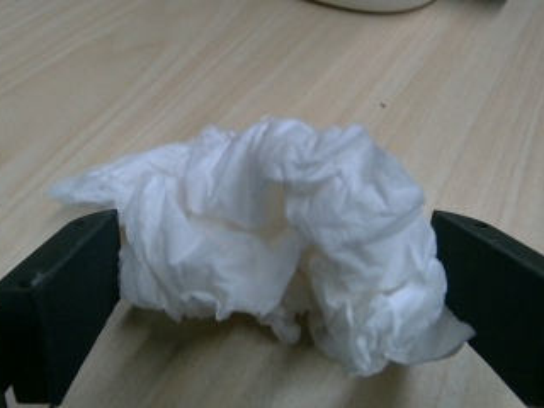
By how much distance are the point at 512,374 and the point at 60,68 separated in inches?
6.93

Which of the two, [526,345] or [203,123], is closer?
[526,345]

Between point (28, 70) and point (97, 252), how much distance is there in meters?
0.117

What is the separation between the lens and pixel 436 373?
4.12 inches

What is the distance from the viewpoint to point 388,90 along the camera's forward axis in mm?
160

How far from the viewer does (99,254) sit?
75 millimetres

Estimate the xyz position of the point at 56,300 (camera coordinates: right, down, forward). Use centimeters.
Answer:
(-3.7, 1.6, 6.0)

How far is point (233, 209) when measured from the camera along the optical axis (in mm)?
77

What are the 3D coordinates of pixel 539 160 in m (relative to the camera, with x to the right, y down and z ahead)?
(0.101, -0.016, 0.149)

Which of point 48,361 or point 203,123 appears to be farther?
point 203,123

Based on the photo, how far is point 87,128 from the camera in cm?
13.3

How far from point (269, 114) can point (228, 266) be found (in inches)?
3.42

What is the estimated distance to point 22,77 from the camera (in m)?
0.142

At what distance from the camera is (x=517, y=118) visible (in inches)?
6.28

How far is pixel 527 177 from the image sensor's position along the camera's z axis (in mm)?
144

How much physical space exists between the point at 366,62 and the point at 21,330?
6.38 inches

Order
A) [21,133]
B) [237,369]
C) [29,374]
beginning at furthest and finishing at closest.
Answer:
[21,133] > [237,369] > [29,374]

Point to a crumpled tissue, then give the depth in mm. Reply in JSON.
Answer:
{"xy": [262, 243], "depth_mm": 75}
